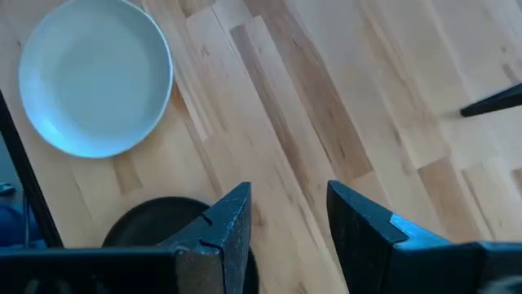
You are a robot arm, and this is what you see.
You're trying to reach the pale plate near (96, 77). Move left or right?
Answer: Hmm, left.
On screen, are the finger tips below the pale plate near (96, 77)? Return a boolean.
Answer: True.
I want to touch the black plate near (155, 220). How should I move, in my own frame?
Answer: The black plate near (155, 220) is 14.6 cm left, 14.1 cm down and 17.4 cm forward.
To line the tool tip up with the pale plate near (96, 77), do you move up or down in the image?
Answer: Move up in the image.
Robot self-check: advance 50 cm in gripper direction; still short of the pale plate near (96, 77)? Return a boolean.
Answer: False
